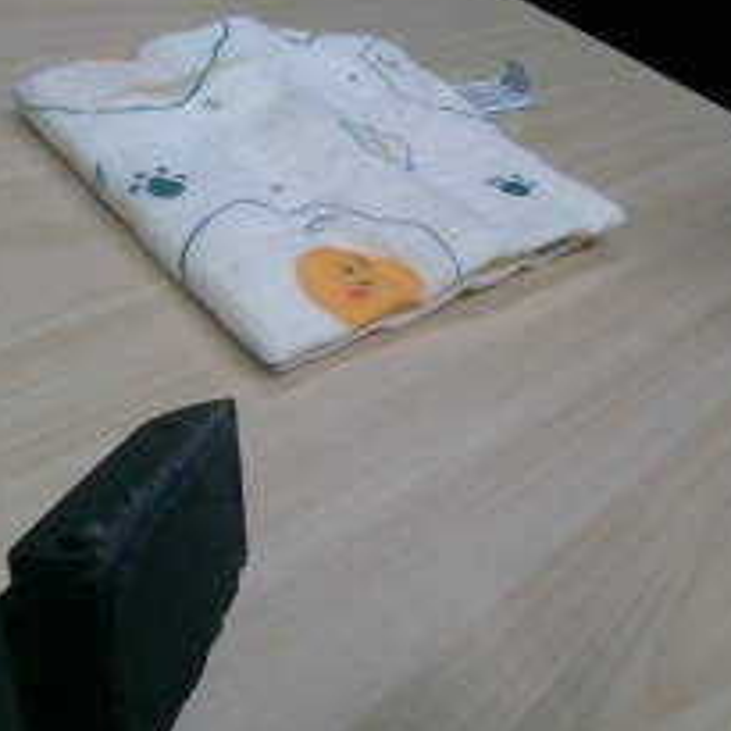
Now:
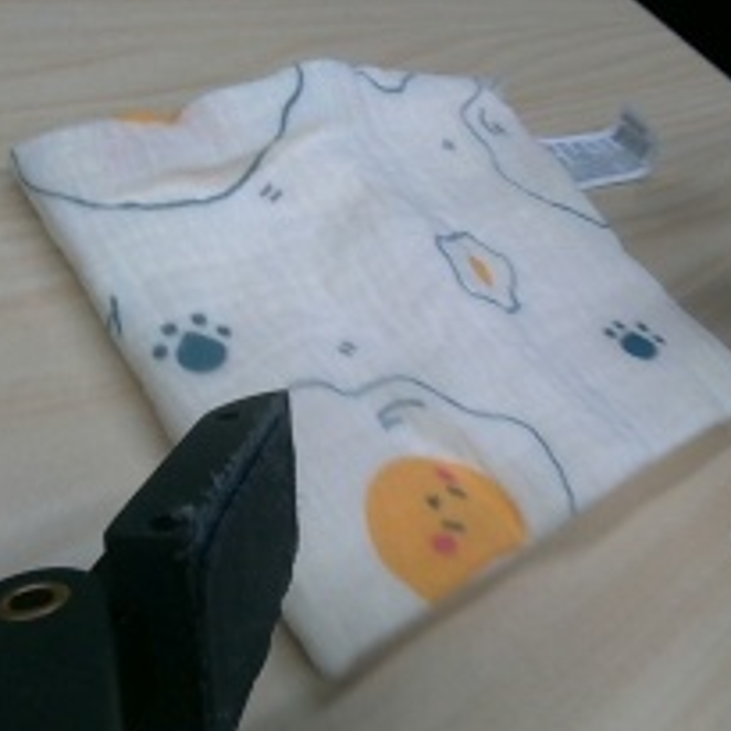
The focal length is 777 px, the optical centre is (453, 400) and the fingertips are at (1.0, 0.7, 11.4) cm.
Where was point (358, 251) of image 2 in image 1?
[281, 131]
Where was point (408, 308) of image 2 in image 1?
[322, 162]
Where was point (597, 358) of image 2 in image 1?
[479, 196]
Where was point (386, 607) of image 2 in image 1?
[314, 324]
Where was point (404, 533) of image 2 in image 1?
[326, 286]
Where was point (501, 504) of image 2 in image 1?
[402, 273]
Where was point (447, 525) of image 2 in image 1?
[360, 283]
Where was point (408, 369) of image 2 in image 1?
[324, 198]
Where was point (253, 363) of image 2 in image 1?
[205, 191]
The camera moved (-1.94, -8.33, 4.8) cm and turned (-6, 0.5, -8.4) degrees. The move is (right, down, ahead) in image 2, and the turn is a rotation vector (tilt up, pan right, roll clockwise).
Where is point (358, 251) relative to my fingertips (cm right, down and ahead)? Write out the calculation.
In image 1: (281, 131)
Lens distortion: small
With the camera's turn undone = (281, 131) rotated by (6, -0.5, 8.4) degrees = (315, 11)
Parallax in y = 11 - 251 = -240 px
Pixels from centre = 11 - 400 = -389 px
Depth = (focal length × move down - pixels from centre × move ahead) / parallax = (777 × (-8.33) - (-389) × 4.8) / (-240) = (-6472.41 - (-1867.2)) / (-240) = -4605.21 / (-240) = 19.2 cm
Right of the camera = (x - centre x) × depth / focal length = (358 - 453) × 19.2 / 777 = -2.3 cm
Down from the camera = (y - centre y) × depth / focal length = (251 - 400) × 19.2 / 777 = -3.7 cm
Offset = (right, down, depth) - fingertips = (-2.3, -3.7, 19.2) - (1.0, 0.7, 11.4) = (-3.3, -4.4, 7.8) cm
Is that point where the fingertips would close? no
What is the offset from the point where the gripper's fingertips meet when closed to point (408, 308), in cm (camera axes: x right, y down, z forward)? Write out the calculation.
In image 1: (322, 162)
Lens distortion: small
With the camera's turn undone = (322, 162) rotated by (6, -0.5, 8.4) degrees = (353, 51)
Parallax in y = 51 - 308 = -257 px
Pixels from centre = 51 - 400 = -349 px
Depth = (focal length × move down - pixels from centre × move ahead) / parallax = (777 × (-8.33) - (-349) × 4.8) / (-257) = (-6472.41 - (-1675.2)) / (-257) = -4797.21 / (-257) = 18.7 cm
Right of the camera = (x - centre x) × depth / focal length = (408 - 453) × 18.7 / 777 = -1.1 cm
Down from the camera = (y - centre y) × depth / focal length = (308 - 400) × 18.7 / 777 = -2.2 cm
Offset = (right, down, depth) - fingertips = (-1.1, -2.2, 18.7) - (1.0, 0.7, 11.4) = (-2.1, -2.9, 7.3) cm
Is that point where the fingertips would close? no
